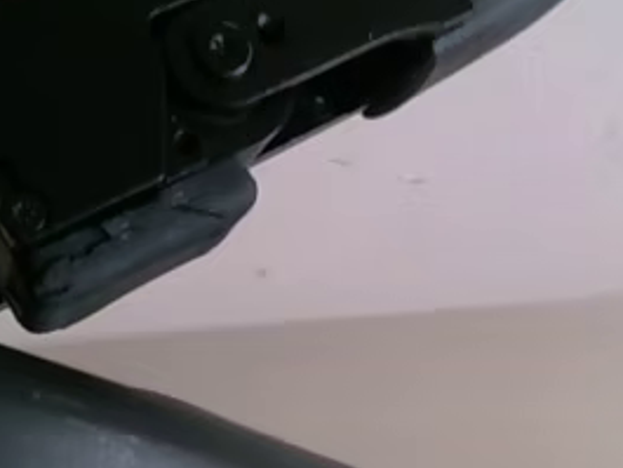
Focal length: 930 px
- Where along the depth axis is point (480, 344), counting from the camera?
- approximately 71.0 cm
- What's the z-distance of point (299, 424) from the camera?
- approximately 69.1 cm
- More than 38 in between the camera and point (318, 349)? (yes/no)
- no
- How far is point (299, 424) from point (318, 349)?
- approximately 5.8 cm
